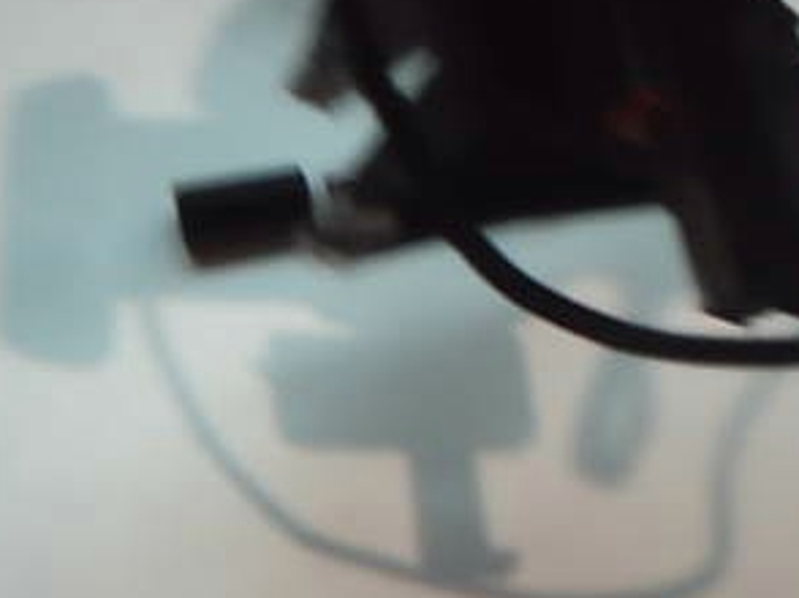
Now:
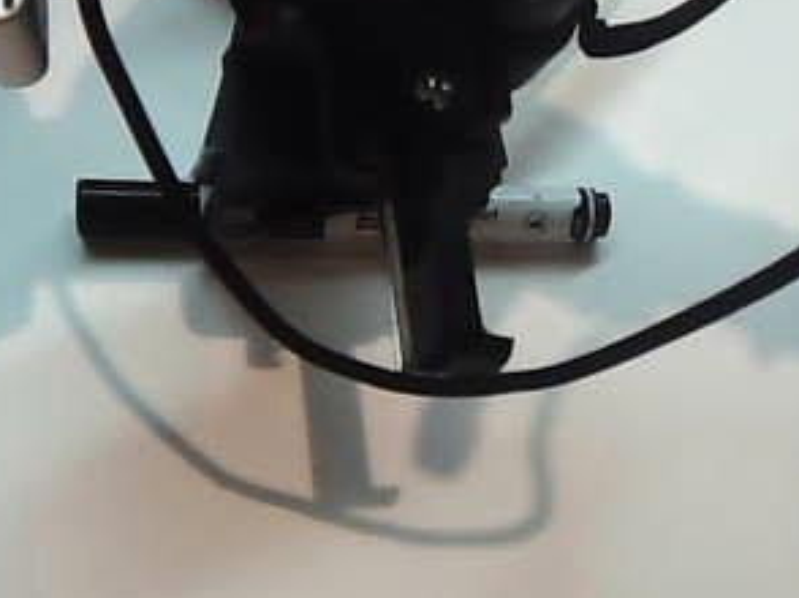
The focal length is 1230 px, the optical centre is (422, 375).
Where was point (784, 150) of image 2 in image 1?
out of view
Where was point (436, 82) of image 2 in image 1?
moved
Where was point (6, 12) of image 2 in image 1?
moved
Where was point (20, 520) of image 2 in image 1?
[99, 568]
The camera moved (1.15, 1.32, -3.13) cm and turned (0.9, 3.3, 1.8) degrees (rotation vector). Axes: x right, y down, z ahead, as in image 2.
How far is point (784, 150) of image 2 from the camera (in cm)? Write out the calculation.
In image 1: out of view, so can't triangulate
Depth by eye ≈ 37.8 cm
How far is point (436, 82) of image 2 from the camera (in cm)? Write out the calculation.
In image 1: it moved, so can't triangulate
Depth by eye ≈ 23.4 cm
